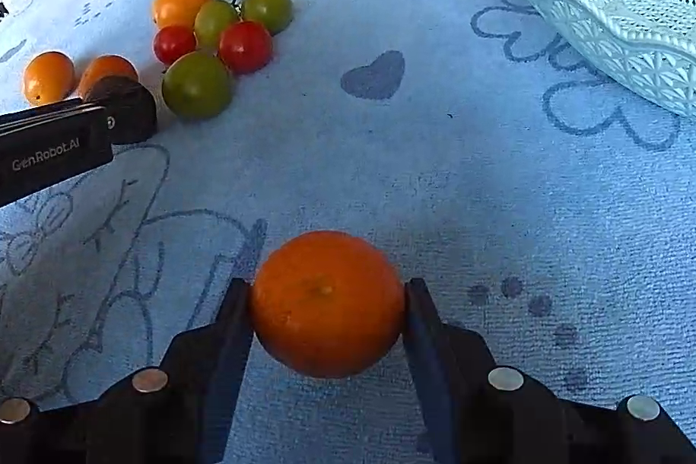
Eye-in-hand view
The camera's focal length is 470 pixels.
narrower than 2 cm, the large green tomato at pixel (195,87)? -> no
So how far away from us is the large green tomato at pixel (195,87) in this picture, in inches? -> 8.6 in
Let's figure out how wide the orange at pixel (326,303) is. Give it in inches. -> 1.5 in
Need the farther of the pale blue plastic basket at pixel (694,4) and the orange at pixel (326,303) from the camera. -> the pale blue plastic basket
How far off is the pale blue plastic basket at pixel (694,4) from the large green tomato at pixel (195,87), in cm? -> 28.7 cm
